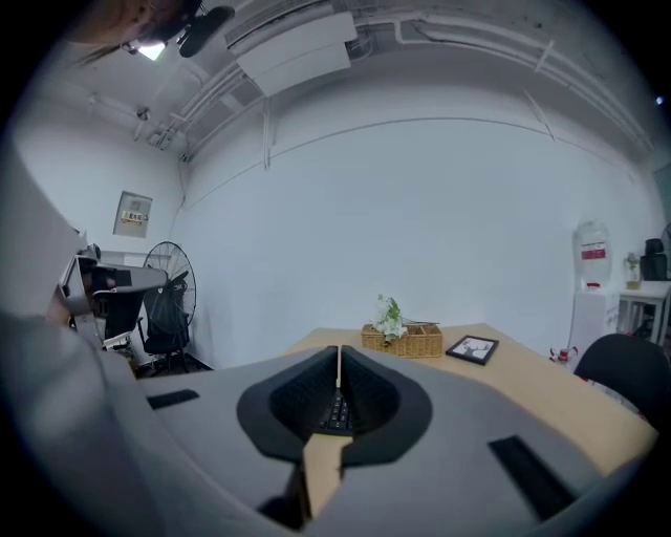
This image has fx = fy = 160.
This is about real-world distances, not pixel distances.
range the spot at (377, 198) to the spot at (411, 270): 456 millimeters
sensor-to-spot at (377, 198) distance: 877 millimeters
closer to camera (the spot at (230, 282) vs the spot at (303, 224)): the spot at (303, 224)
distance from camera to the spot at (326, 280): 954 millimeters
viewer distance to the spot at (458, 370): 362 millimeters
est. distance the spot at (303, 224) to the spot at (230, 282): 864 millimeters
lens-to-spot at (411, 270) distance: 810 millimeters
